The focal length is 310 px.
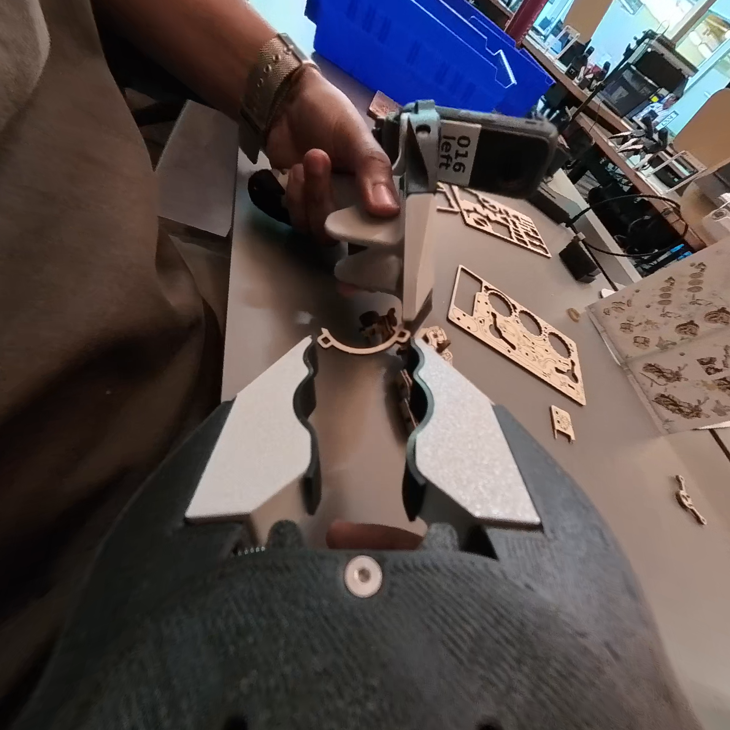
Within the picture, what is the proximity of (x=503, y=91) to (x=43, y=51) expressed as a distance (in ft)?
1.70

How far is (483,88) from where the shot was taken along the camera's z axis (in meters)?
0.43

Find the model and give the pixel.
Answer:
[436,340]

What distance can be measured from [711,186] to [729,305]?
0.16 m

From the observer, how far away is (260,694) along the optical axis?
39 mm

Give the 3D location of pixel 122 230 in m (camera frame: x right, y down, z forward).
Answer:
(-0.110, -0.060, 0.138)

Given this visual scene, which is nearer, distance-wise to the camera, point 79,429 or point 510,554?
point 510,554

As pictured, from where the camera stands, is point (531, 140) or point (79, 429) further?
point (531, 140)

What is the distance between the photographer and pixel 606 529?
0.198ft

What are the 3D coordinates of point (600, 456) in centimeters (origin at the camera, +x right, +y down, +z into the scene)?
(20.8, 8.1, 27.1)

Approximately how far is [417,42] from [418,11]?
0.03 m

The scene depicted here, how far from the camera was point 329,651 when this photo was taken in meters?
0.04

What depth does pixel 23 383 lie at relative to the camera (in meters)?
0.10

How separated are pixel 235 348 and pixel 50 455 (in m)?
0.09

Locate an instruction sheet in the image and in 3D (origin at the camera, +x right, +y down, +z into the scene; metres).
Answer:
(671, 347), at (0.348, -0.020, 0.347)

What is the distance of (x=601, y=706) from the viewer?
38 mm

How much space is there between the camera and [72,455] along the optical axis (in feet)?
0.39

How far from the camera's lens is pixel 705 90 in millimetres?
4534

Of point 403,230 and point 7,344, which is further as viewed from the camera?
point 403,230
